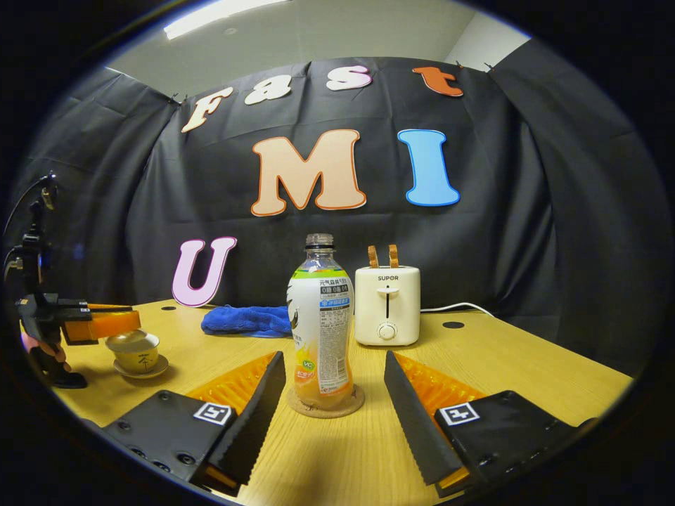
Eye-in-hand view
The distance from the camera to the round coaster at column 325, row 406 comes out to 19 cm.
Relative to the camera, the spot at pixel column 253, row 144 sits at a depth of 79 cm.
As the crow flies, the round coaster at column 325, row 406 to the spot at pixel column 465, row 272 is 68 cm.
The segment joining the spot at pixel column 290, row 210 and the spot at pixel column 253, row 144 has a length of 39 cm.
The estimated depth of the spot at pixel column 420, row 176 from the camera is 71 cm.
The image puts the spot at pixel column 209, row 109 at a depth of 87 cm.
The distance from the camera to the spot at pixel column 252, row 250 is 81 cm.
